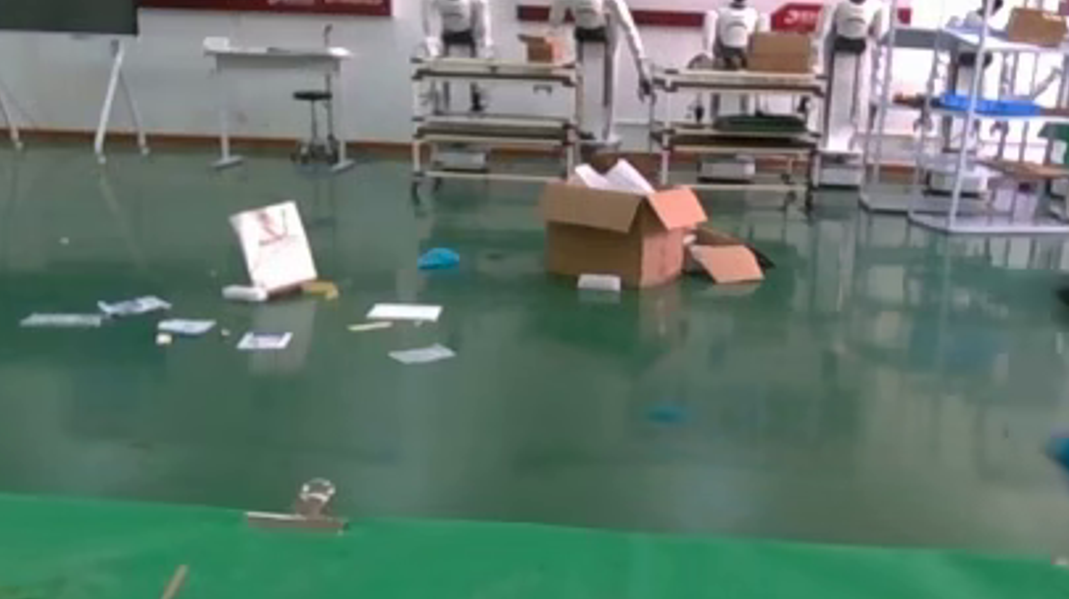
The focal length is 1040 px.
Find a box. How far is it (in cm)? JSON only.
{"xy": [603, 228], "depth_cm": 429.1}
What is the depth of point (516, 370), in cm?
352.0
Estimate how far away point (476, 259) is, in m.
4.94
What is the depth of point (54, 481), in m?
2.54
